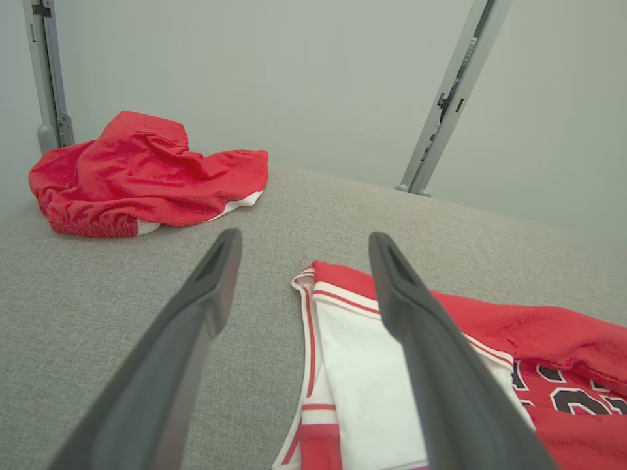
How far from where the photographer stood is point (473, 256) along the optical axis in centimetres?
40.4

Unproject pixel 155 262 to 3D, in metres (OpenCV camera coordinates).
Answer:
(-0.142, 0.024, 0.278)

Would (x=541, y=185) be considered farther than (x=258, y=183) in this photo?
Yes

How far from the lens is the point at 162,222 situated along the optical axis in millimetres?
296

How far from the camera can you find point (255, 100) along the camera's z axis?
0.81 metres

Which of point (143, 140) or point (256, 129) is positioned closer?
point (143, 140)

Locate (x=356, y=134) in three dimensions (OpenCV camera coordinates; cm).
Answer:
(11.6, -27.2, 86.1)

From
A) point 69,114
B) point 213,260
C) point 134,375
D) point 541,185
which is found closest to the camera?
point 134,375

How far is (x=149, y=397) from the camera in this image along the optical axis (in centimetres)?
5.8

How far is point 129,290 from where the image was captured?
0.25 metres

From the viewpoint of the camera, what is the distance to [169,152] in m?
0.36

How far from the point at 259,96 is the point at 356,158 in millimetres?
309

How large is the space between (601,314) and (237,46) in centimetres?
83.6

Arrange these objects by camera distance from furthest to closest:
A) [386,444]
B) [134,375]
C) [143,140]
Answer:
[143,140] → [386,444] → [134,375]

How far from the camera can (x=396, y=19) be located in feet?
2.35

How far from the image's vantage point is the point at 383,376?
9.01 inches

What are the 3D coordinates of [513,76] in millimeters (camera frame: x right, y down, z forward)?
(485, -386, 777)

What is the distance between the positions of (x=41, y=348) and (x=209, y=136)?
0.76 metres

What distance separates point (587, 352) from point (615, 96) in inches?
33.56

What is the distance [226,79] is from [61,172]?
0.56 meters

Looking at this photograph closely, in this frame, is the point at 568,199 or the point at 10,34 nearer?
the point at 10,34

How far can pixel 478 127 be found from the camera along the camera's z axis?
0.85m

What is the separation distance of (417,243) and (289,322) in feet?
0.68
